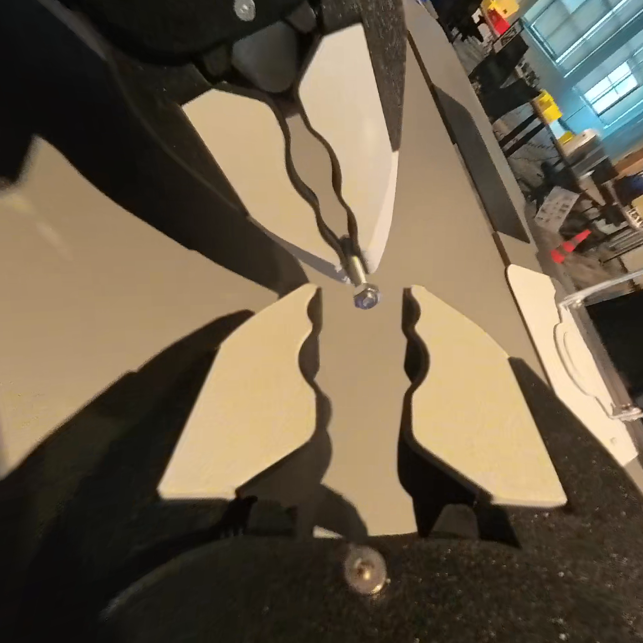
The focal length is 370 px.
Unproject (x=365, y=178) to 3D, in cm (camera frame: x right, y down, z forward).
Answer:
(1.8, -5.5, 13.8)

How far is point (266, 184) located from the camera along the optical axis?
138 mm

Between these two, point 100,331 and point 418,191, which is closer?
point 100,331

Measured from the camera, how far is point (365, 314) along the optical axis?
228mm

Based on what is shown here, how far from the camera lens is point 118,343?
147 millimetres

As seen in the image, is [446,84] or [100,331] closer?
[100,331]

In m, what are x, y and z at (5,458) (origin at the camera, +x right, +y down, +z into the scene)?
(-0.090, 0.039, 0.119)

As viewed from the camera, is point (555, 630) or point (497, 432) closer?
point (555, 630)

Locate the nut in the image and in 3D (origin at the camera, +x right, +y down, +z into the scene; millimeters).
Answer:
[366,297], at (18, -10, 140)

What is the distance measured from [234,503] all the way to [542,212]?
462.4 cm

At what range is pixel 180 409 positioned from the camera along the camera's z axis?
0.08 meters

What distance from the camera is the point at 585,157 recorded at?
10.666 feet

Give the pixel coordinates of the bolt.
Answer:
(354, 270)

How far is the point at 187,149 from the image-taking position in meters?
0.13

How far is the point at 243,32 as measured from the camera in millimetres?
112

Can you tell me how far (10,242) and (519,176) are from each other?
17.506ft

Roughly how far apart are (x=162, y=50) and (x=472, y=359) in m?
0.12

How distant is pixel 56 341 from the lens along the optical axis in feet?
0.45

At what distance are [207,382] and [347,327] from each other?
0.14 metres
